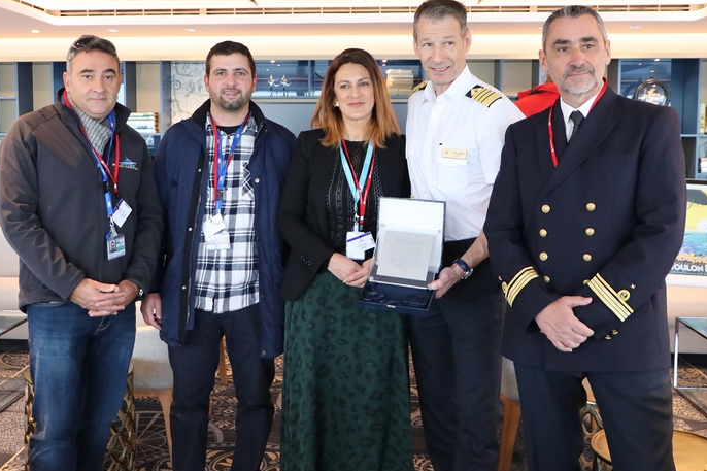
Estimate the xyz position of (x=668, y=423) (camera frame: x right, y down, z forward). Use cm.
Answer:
(86, 51, 197)

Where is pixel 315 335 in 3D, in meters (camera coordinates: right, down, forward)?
(-0.14, 0.38, 2.75)

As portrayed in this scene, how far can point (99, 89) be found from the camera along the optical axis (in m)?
2.59

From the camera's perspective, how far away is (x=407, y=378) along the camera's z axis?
2809mm

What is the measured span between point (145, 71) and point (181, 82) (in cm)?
45

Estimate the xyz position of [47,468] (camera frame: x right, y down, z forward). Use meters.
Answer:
(-1.05, 0.80, 2.47)

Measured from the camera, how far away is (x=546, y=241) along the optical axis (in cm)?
206

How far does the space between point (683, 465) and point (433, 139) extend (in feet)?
4.53

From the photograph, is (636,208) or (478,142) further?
(478,142)

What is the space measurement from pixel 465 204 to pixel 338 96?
25.0 inches

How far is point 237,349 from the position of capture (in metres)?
2.87

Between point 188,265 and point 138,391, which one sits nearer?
point 188,265

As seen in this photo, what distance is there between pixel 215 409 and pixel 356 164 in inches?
89.2

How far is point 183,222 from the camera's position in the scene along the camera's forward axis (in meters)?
2.76

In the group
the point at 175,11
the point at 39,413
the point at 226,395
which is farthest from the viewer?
the point at 175,11

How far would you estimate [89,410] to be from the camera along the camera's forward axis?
269 centimetres

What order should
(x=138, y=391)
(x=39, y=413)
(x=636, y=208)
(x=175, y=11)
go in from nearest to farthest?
1. (x=636, y=208)
2. (x=39, y=413)
3. (x=138, y=391)
4. (x=175, y=11)

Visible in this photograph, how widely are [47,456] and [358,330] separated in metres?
1.18

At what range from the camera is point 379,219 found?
8.29 feet

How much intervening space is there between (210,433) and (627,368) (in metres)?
2.65

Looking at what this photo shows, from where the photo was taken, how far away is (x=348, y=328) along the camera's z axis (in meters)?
2.76

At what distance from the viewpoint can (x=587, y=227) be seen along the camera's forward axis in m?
1.99
